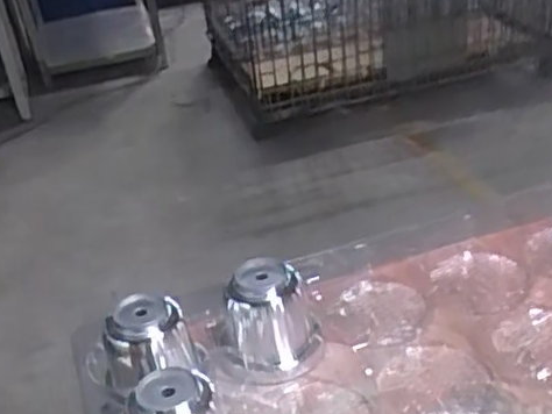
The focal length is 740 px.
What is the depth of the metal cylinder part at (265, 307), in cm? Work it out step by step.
Edge pixels: (268, 257), (268, 371)
Actual size: about 9.8 cm
Apparent size = 371 - 257 = 114 px
Depth = focal length * actual size / apparent size = 740 * 9.8 / 114 = 63.6 cm
